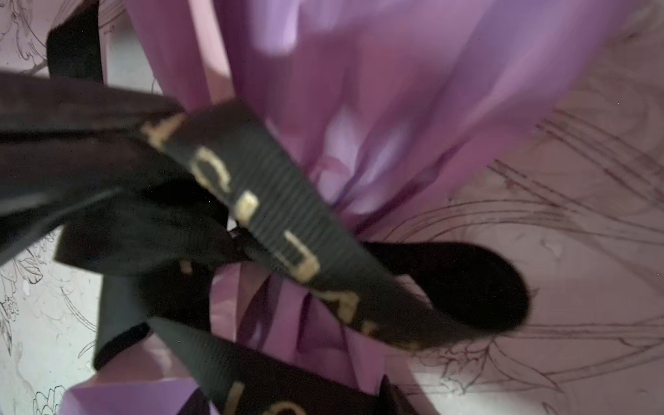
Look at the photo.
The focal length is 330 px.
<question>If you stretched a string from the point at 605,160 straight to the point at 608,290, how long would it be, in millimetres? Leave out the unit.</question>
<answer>33</answer>
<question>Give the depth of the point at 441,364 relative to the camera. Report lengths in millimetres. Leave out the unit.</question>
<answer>116</answer>
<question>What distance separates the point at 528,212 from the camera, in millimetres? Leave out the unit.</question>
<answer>103</answer>
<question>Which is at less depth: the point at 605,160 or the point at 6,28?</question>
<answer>point at 605,160</answer>
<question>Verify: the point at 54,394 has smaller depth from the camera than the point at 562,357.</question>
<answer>nope</answer>
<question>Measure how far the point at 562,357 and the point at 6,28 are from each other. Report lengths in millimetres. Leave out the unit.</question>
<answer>346</answer>
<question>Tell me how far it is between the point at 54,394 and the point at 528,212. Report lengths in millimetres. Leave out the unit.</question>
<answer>328</answer>
